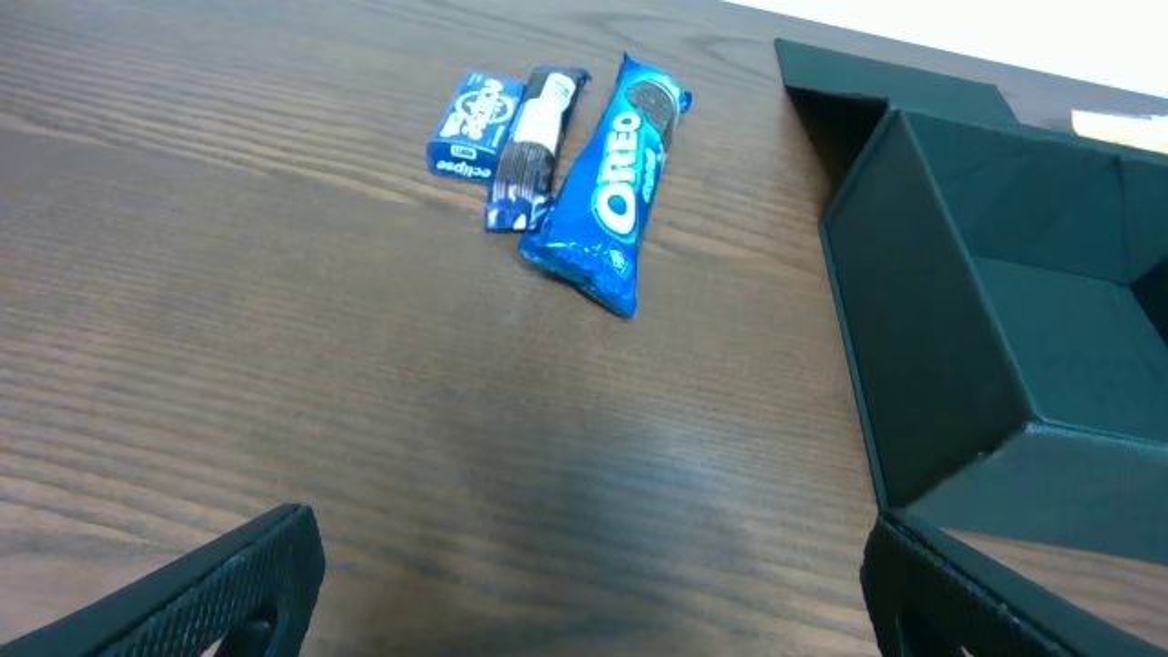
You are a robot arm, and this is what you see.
the blue Eclipse gum pack at (464,148) span across:
3.6 centimetres.
